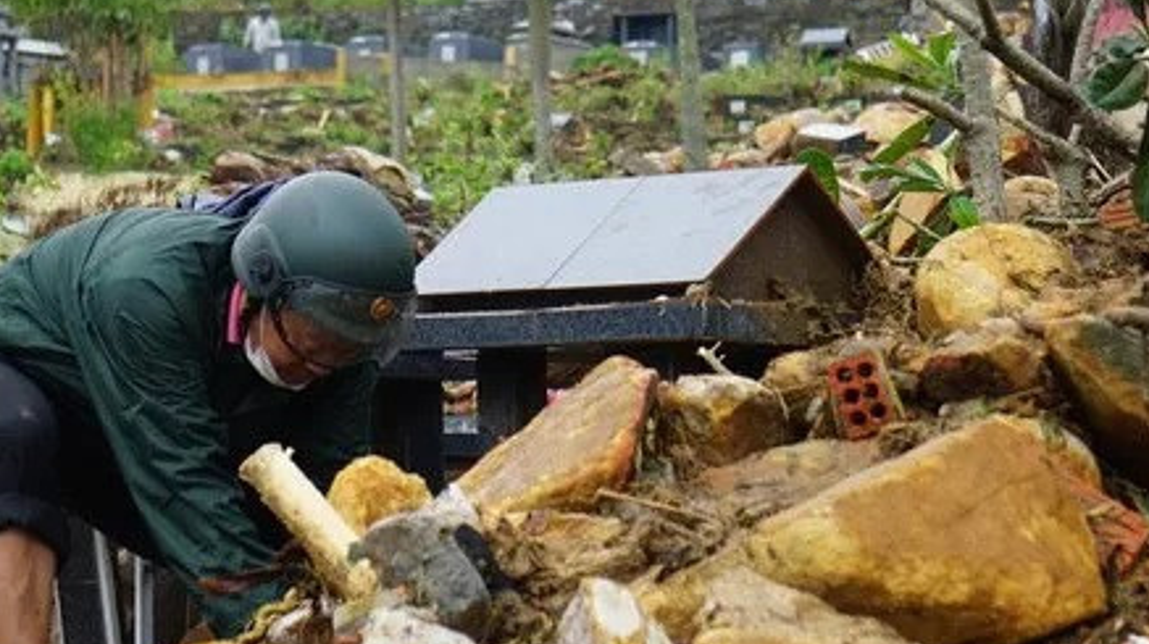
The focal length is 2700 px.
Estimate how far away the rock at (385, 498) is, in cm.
427.7
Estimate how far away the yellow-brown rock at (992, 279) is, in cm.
503.5
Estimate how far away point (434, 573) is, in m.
3.779
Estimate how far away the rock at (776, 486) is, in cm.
429.3
